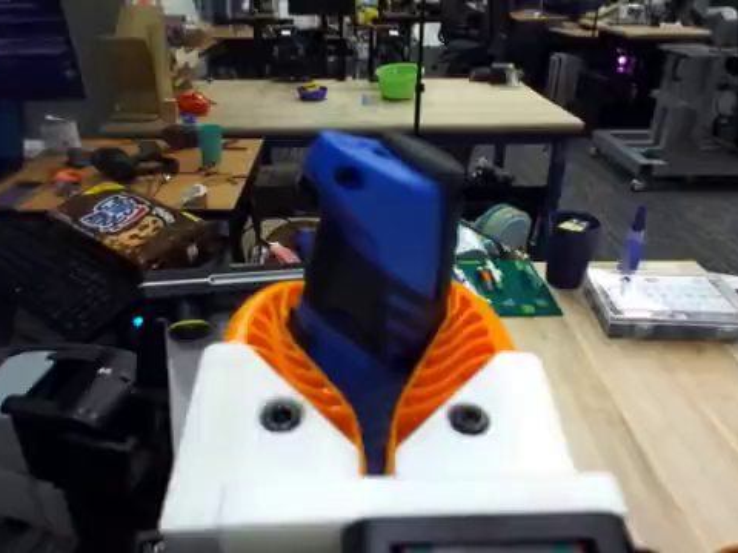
**Work out how far the spot at pixel <269, 120> is from the camera's viewpoint. (in feet) Leave out the unit.**
7.2

**Estimate how far from the lens the spot at pixel <8, 446> is. (in feet) Leave out the unit.**
1.2

**Depth ordering question: the spot at pixel <197, 245> in front of the spot at pixel <538, 218> relative to the camera? Reply YES or NO.**
YES

**does the spot at pixel <139, 131> sit further than 10 feet away from the lens
Reply YES or NO.**
NO

**Depth estimate for the spot at pixel <698, 80>, please. (in feet) Leave out the unit.**
12.4

**How far does the spot at pixel <517, 194> lie from the point of view of this shot in feet? Leave out the unit.**
7.7

**How far would I have to move to get from the spot at pixel <269, 120> to the spot at pixel <139, 131> in a straight line in feet? Leave out the unit.**
1.6

